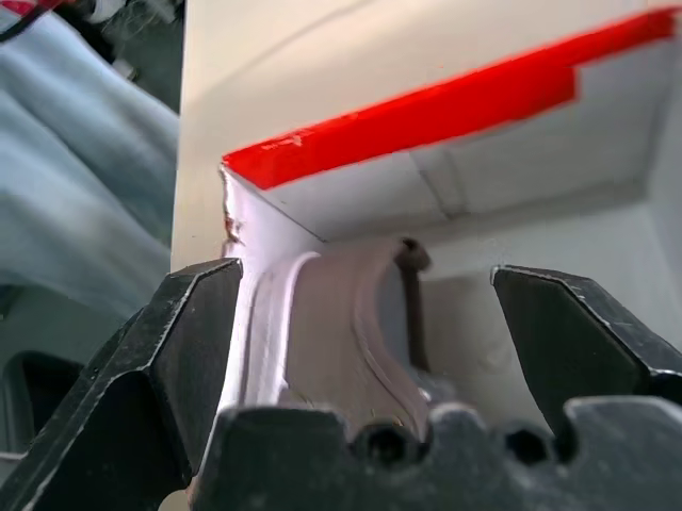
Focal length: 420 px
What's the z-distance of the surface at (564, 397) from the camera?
~72 mm.
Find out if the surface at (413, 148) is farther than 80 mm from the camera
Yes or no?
Yes.
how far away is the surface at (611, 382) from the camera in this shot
~63 mm.
